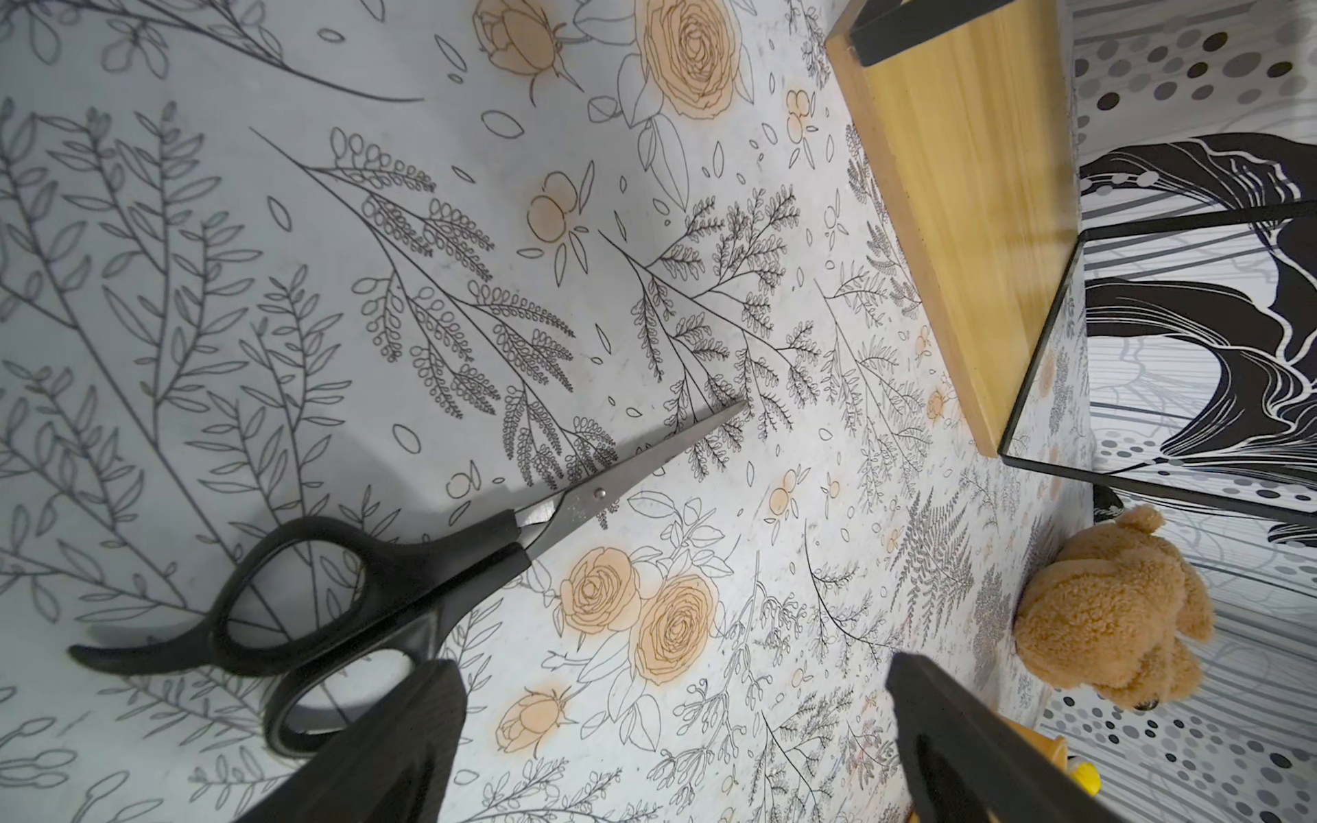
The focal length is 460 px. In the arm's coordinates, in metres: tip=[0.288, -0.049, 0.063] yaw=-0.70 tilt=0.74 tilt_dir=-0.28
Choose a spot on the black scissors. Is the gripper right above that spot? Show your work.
Black scissors: at (427, 581)
Where the gripper would land: (549, 570)
Offset right in the picture ~ -0.034 m
Offset up in the picture ~ 0.012 m (measured parallel to the ground, though from here the point appears below the landing spot)
Picture right, in the arm's axes = (cos(yaw), sin(yaw)) = (cos(-0.70), sin(-0.70)) = (0.765, -0.644)
Picture up, in the arm's axes = (-sin(yaw), cos(yaw)) = (0.644, 0.765)
Move = offset right * picture right + offset up * picture up = -0.034 * (0.765, -0.644) + 0.012 * (0.644, 0.765) = (-0.018, 0.031) m
New position = tip + move = (0.288, -0.049) + (-0.018, 0.031) = (0.270, -0.018) m
Distance to move = sqrt((-0.018)**2 + 0.031**2) = 0.036 m
Lined up (within 0.02 m)? 0.036 >= 0.02, so no
